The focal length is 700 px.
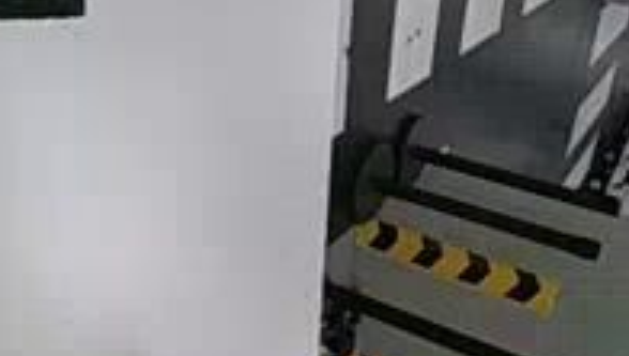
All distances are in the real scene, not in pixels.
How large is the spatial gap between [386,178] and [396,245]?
0.272 meters

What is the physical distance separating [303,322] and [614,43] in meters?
7.649

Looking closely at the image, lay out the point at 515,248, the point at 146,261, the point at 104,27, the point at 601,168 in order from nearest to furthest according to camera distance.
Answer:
the point at 104,27, the point at 146,261, the point at 515,248, the point at 601,168

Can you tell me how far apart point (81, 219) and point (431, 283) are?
2398 millimetres

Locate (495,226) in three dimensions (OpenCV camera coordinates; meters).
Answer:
(0.636, 0.170, 2.407)

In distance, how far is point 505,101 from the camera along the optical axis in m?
4.231

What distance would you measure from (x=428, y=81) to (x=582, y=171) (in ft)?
19.730

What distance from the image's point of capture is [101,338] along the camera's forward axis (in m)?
0.462

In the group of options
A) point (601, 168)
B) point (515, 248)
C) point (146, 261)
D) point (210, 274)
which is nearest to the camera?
point (146, 261)

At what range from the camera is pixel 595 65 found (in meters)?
6.806

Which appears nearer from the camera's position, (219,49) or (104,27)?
(104,27)

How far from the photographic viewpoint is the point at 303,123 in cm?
60.8

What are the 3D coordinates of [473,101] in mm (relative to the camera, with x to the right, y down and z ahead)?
(830, -398, 3624)

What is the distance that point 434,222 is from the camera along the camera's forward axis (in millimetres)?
2812

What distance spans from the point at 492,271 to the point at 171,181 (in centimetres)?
222.3

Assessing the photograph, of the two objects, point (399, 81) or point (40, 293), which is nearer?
point (40, 293)

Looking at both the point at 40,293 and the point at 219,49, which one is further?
the point at 219,49

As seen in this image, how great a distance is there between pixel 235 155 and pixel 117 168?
0.119 meters

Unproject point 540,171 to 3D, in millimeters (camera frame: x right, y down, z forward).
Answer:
(1957, -52, 5947)

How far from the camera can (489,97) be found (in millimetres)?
3874

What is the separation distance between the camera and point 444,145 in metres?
3.454

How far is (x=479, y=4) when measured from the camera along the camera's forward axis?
10.629 feet

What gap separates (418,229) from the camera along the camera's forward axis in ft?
9.151
